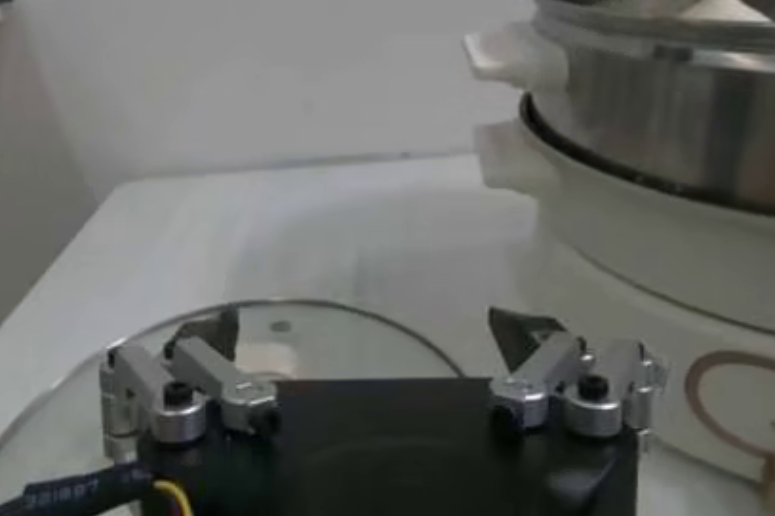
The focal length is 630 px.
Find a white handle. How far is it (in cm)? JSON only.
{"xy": [515, 56], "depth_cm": 31.1}
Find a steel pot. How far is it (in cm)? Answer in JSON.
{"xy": [766, 117], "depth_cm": 22.7}
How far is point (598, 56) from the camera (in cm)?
27.7
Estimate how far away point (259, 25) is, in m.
0.663
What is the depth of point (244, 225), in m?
0.595
